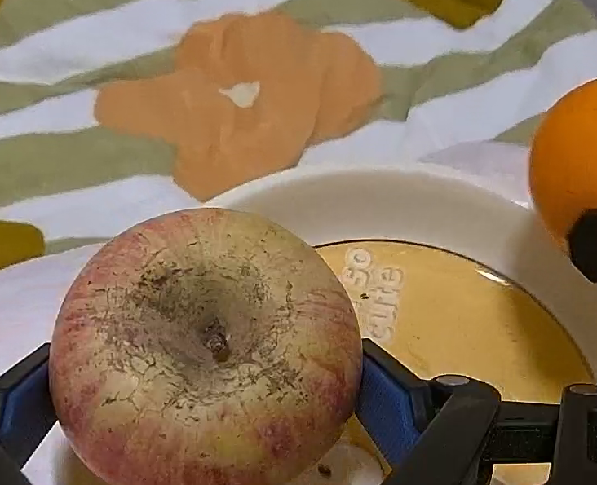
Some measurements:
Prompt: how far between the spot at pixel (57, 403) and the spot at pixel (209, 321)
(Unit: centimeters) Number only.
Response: 3.6

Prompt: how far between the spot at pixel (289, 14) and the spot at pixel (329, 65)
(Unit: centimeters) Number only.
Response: 9.9

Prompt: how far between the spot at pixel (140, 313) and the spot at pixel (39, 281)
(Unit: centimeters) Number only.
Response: 15.0

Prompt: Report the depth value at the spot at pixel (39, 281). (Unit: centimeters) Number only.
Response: 24.3

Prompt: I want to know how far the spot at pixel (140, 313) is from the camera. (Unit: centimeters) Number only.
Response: 11.5

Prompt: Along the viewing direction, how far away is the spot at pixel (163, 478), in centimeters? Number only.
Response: 10.7

